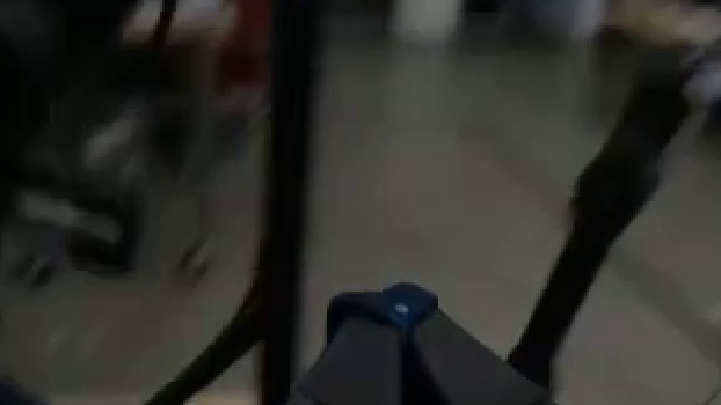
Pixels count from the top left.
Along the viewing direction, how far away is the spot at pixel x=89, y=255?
339 millimetres.
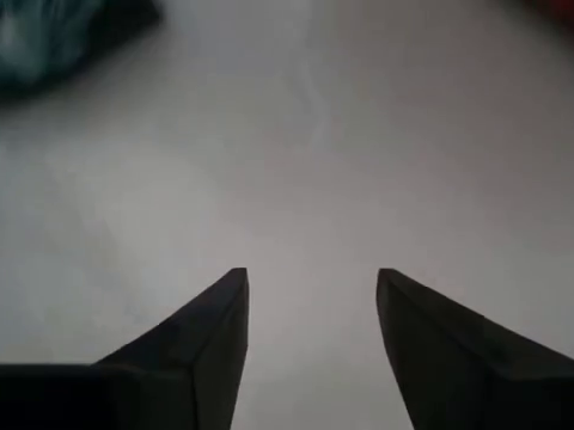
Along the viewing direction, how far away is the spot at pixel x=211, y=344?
66 millimetres.
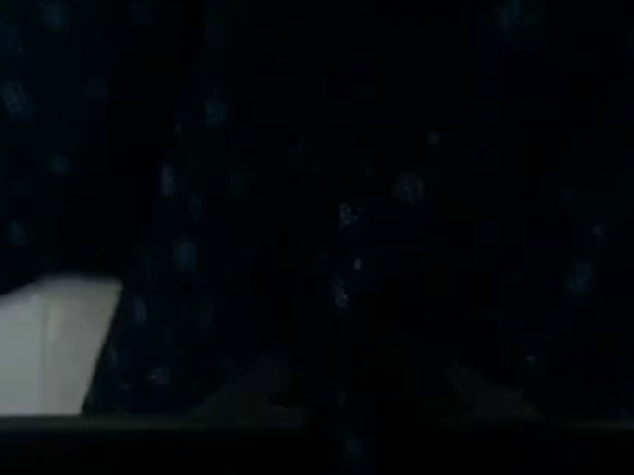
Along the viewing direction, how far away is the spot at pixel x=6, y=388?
271 millimetres.
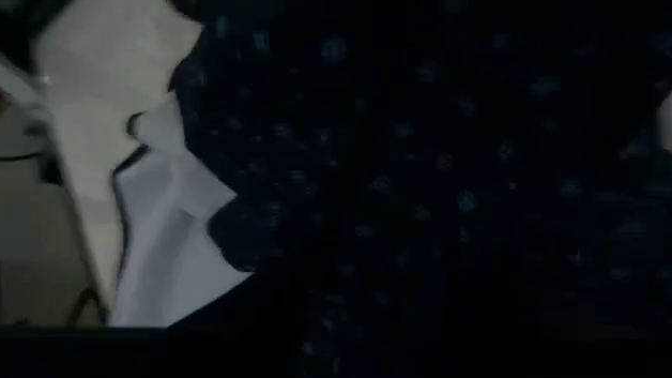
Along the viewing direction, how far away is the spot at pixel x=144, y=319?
244 millimetres.
